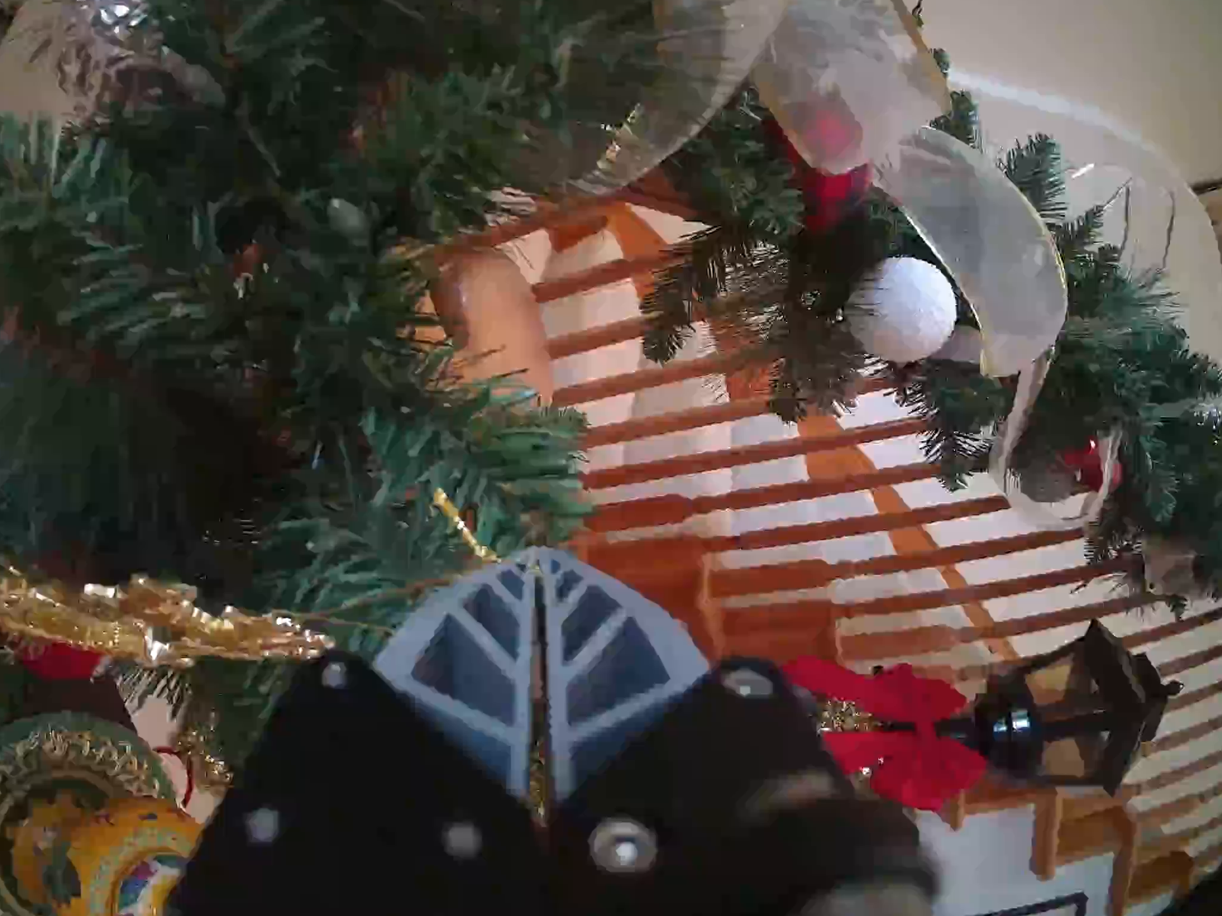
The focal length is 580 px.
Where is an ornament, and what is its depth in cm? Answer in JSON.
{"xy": [902, 310], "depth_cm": 34.7}
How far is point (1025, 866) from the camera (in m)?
0.804
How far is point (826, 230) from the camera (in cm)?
38.4
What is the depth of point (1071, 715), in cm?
62.0
